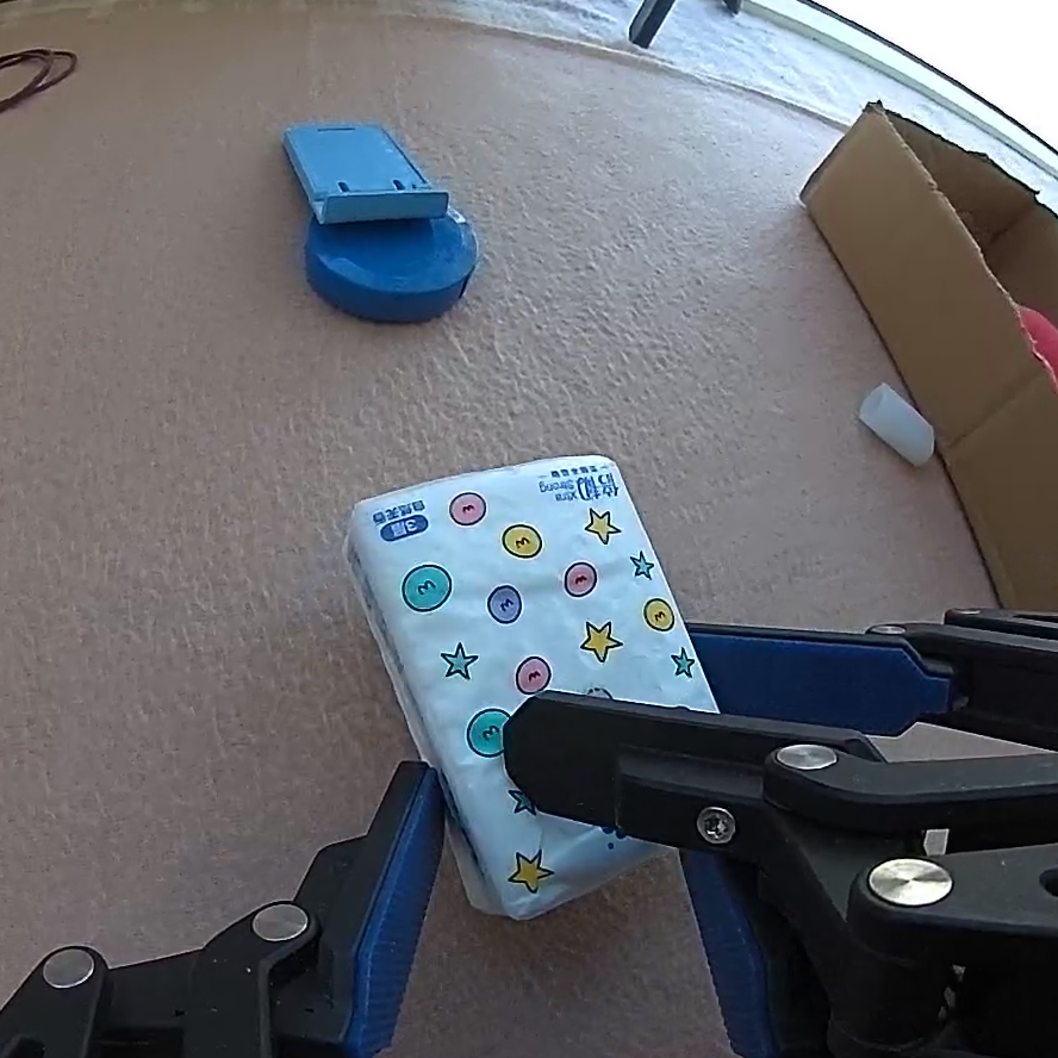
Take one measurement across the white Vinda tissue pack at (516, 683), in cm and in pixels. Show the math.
True span ≈ 5.2 cm
Edge pixels: (406, 724), (683, 623)
Span in the image = √((683 − 406)² + (724 − 623)²) = 295 px
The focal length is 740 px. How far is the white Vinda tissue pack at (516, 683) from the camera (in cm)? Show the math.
Distance from the camera = focal length × true span ÷ span in the image = 740 × 5.2 ÷ 295 = 13.0 cm
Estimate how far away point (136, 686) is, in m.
0.13
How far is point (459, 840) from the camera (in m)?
0.12
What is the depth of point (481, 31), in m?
0.28
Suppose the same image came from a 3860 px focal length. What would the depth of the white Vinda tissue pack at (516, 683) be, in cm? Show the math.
Distance from the camera = focal length × true span ÷ span in the image = 3860 × 5.2 ÷ 295 = 68.0 cm
